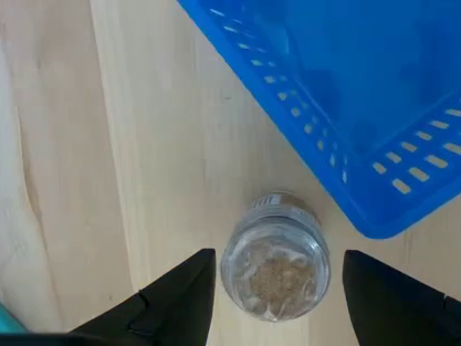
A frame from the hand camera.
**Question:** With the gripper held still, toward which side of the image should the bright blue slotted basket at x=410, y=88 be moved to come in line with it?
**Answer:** left

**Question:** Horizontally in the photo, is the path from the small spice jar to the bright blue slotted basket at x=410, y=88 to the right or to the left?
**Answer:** right

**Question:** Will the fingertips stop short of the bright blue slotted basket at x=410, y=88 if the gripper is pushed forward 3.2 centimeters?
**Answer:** yes

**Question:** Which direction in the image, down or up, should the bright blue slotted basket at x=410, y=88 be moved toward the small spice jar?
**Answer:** down

